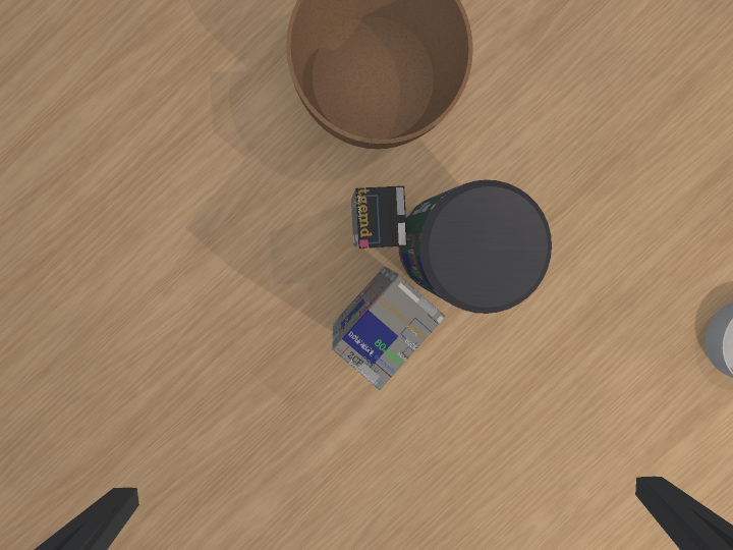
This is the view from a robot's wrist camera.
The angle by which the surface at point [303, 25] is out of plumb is 6 deg.
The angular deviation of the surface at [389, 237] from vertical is 90 deg.
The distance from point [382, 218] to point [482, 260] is 0.061 meters.
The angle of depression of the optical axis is 85 deg.
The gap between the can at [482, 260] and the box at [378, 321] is 0.006 meters.
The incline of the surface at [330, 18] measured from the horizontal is 73 deg.
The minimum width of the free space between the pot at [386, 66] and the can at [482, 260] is 0.038 meters.
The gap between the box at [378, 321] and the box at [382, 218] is 0.016 meters.
